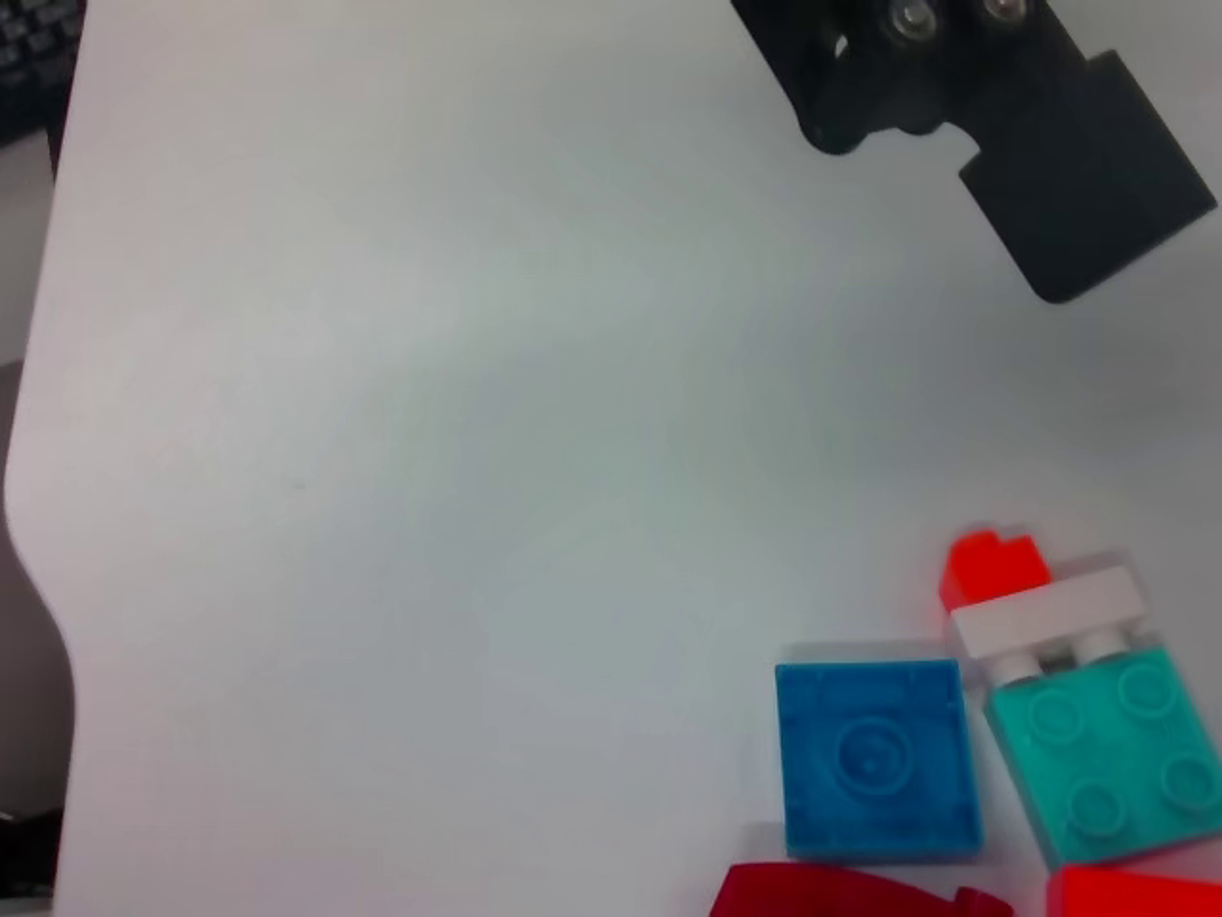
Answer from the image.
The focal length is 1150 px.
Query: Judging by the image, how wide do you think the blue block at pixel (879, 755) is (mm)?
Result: 31 millimeters
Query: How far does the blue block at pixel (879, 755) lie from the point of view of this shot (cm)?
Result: 19.7 centimeters
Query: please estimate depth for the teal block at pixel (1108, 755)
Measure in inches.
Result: 7.6 inches
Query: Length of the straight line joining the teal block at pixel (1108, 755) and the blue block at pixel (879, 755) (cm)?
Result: 3.7 centimeters
